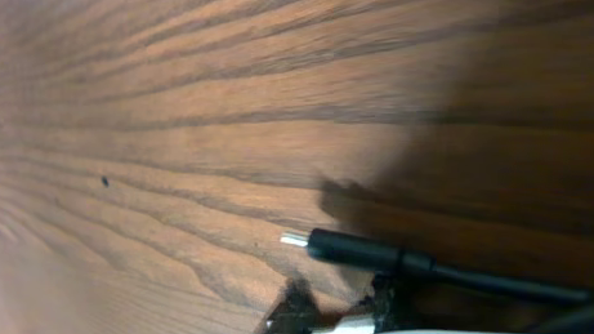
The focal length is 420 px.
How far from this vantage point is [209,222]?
0.460ft

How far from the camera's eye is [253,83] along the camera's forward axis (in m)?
0.107

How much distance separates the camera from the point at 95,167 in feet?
0.620

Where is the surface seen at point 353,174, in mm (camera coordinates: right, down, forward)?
(13, 2, 94)

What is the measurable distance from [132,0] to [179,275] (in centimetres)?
9.9

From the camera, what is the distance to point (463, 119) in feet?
0.240

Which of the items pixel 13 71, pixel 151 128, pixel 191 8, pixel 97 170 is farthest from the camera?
pixel 13 71

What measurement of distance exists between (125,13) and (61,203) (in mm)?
138

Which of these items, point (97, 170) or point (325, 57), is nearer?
point (325, 57)

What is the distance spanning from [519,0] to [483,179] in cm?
3.0

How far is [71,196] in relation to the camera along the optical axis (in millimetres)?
220

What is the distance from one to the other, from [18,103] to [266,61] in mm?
189

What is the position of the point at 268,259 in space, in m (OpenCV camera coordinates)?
(-0.008, 0.027, 0.124)

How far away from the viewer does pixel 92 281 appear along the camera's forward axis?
23.9cm

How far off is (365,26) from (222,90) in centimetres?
4.9

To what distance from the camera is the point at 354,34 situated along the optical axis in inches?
3.28

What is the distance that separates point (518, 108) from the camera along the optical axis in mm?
66

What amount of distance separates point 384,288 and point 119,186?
128 millimetres

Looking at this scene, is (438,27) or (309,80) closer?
(438,27)

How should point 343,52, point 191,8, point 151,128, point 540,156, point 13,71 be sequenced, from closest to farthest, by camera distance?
point 540,156 → point 343,52 → point 191,8 → point 151,128 → point 13,71

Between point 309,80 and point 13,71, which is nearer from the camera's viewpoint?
point 309,80

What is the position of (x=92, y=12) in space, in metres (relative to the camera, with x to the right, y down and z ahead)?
(-0.071, -0.054, 0.152)

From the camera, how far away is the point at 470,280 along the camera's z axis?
7.9 cm
